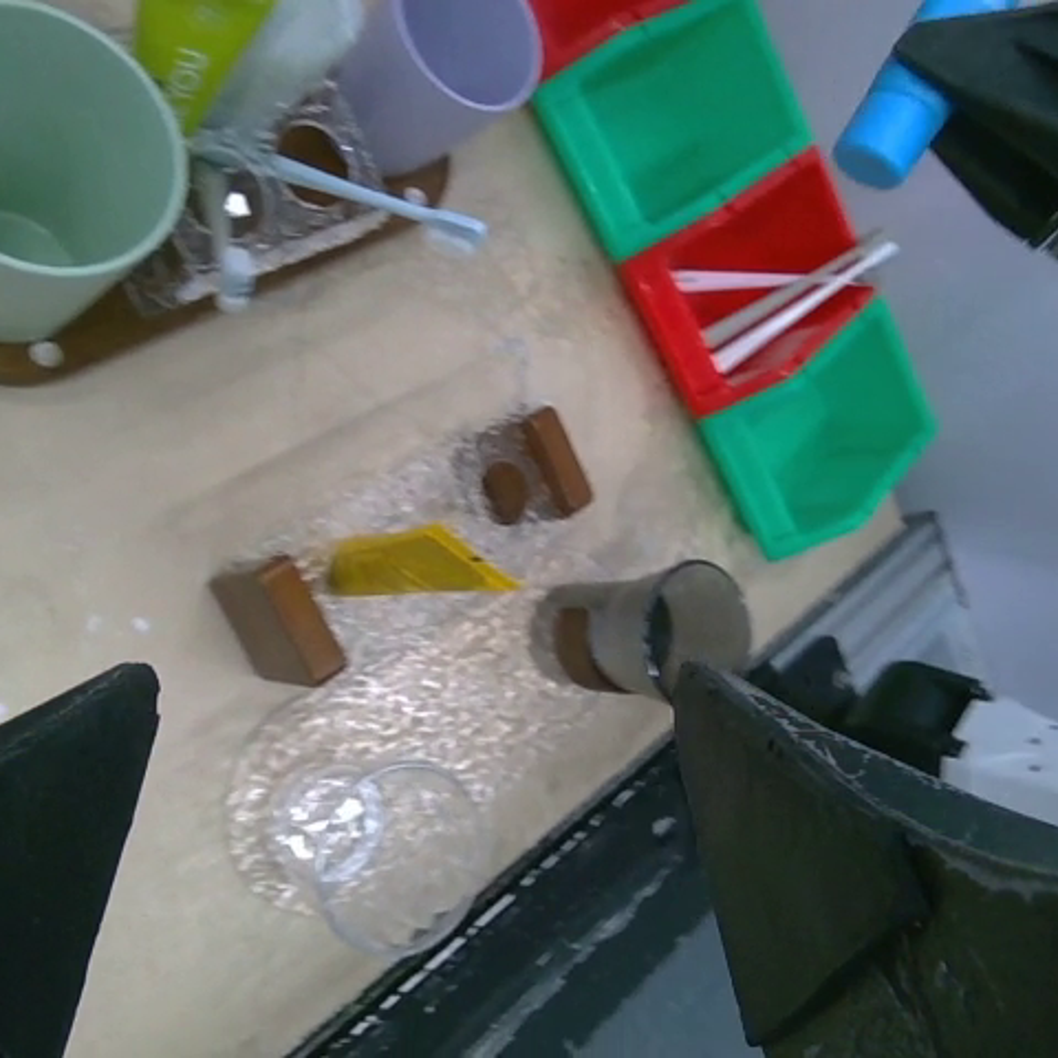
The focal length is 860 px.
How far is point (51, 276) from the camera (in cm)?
26.2
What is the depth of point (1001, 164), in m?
0.311
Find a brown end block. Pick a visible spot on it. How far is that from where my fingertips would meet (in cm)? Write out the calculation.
Where the fingertips would meet: at (413, 681), depth ≈ 14.8 cm
Brown end block: at (270, 607), depth ≈ 37.7 cm
Forward = object depth − fingertip depth = 37.7 − 14.8 = 22.9 cm
Right of the fingertips ≈ -7.6 cm
Down from the fingertips ≈ 0.6 cm
Distance = √(forward² + right² + down²) = √(22.9² + (-7.6)² + 0.6²) = 24.1 cm
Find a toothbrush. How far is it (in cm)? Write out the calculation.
Position in the image: (452, 230)
Edge pixels: (273, 172), (482, 240)
Apparent size = √((482 − 273)² + (240 − 172)²) = 220 px
Actual size ≈ 9.7 cm
Depth = focal length × actual size / apparent size = 860 × 9.7 / 220 = 37.9 cm
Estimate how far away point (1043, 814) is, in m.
0.458
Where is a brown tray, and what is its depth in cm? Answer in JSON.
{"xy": [109, 329], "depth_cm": 39.3}
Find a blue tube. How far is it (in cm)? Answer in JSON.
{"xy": [902, 111], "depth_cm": 29.4}
